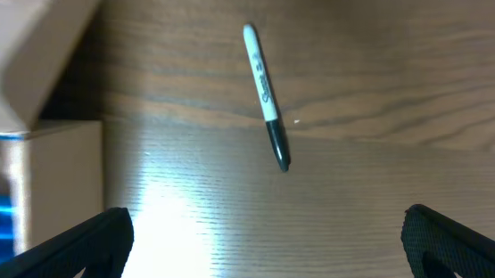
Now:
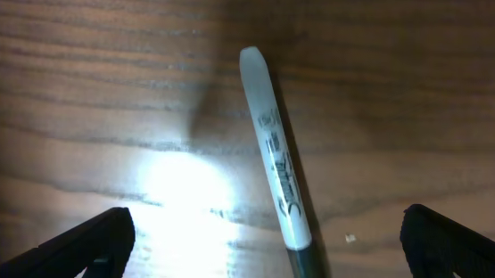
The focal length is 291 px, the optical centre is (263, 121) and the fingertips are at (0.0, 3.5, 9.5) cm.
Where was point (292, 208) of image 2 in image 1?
[268, 99]
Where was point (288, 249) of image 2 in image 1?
[266, 121]
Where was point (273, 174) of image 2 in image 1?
[258, 81]
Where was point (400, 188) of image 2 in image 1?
[321, 93]
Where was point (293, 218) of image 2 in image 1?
[269, 103]
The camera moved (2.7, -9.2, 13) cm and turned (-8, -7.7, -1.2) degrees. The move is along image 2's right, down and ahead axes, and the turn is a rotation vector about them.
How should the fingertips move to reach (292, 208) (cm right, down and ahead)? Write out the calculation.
In image 1: (268, 99)
Lens distortion: small
Corrected for the turn = (268, 99) rotated by (8, 7.7, 1.2) degrees = (309, 57)
Shift in y = 57 − 208 = -151 px
Pixels from centre = 57 − 121 = -64 px
Depth = (focal length × move down − pixels from centre × move ahead) / shift = (291 × (-9.2) − (-64) × 13) / (-151) = (-2677.2 − (-832)) / (-151) = -1845.2 / (-151) = 12.2 cm
Right of the camera = (x − centre x) × depth / focal length = (292 − 263) × 12.2 / 291 = 1.2 cm
Down from the camera = (y − centre y) × depth / focal length = (208 − 121) × 12.2 / 291 = 3.6 cm
Offset = (right, down, depth) − fingertips = (1.2, 3.6, 12.2) − (0.0, 3.5, 9.5) = (1.2, 0.1, 2.7) cm
Between the fingers? no
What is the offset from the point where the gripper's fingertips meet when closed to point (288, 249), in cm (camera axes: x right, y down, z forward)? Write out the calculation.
In image 1: (266, 121)
Lens distortion: small
Corrected for the turn = (266, 121) rotated by (8, 7.7, 1.2) degrees = (306, 80)
Shift in y = 80 − 249 = -169 px
Pixels from centre = 80 − 121 = -41 px
Depth = (focal length × move down − pixels from centre × move ahead) / shift = (291 × (-9.2) − (-41) × 13) / (-169) = (-2677.2 − (-533)) / (-169) = -2144.2 / (-169) = 12.7 cm
Right of the camera = (x − centre x) × depth / focal length = (288 − 263) × 12.7 / 291 = 1.1 cm
Down from the camera = (y − centre y) × depth / focal length = (249 − 121) × 12.7 / 291 = 5.6 cm
Offset = (right, down, depth) − fingertips = (1.1, 5.6, 12.7) − (0.0, 3.5, 9.5) = (1.1, 2.1, 3.2) cm
Between the fingers? no
